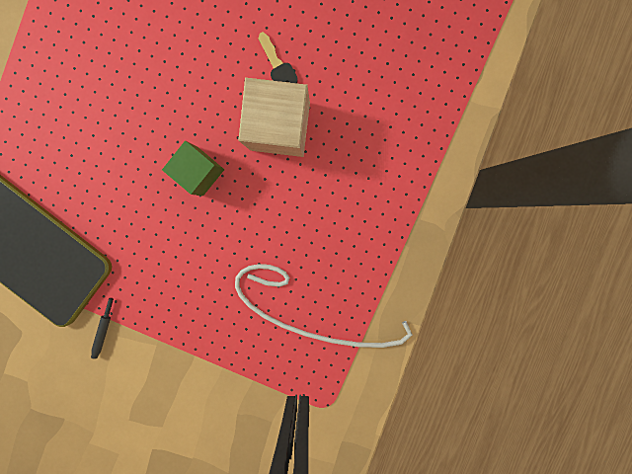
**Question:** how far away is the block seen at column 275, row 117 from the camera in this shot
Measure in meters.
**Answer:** 0.271 metres.

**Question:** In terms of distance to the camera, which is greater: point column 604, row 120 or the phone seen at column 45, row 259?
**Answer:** Point column 604, row 120.

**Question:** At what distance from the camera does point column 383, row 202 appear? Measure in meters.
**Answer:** 0.318 metres.

